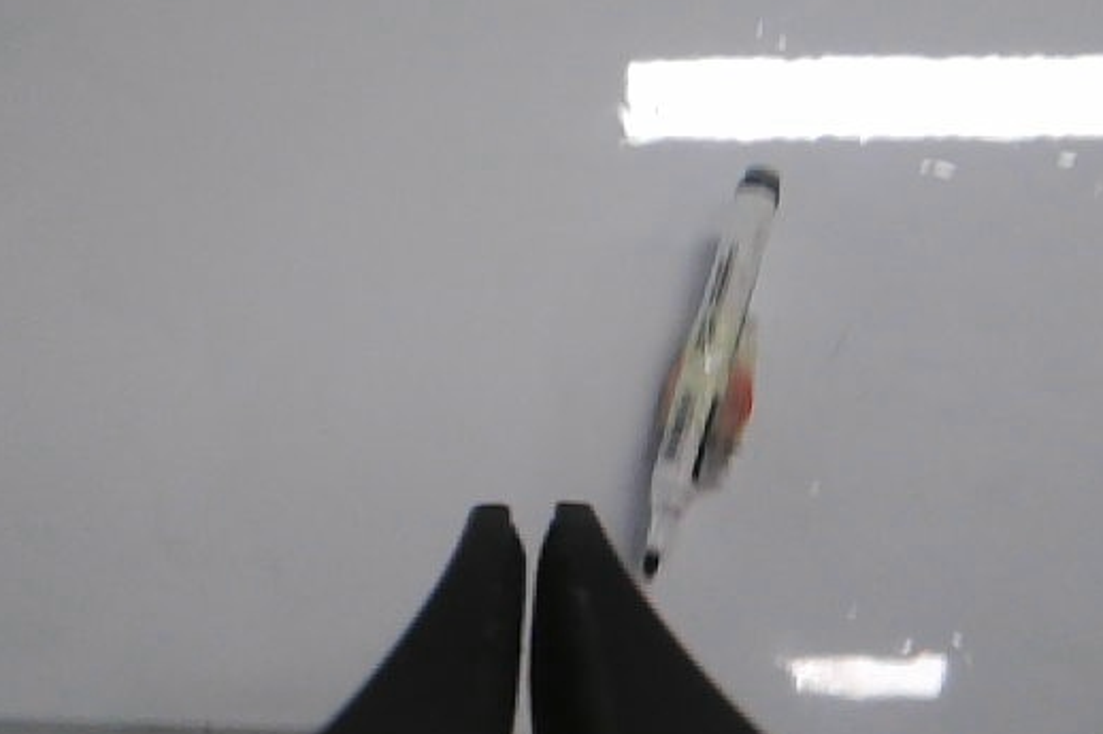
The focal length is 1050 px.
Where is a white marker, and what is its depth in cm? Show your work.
Location: (705, 413)
Endpoints: (650, 574), (778, 191)
Apparent span = sqrt((778 - 650)^2 + (574 - 191)^2) = 404 px
True span: about 13.9 cm
Distance = focal length * true span / apparent span = 1050 * 13.9 / 404 = 36.1 cm
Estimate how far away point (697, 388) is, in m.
0.339
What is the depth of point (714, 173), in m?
0.395
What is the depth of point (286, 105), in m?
0.398
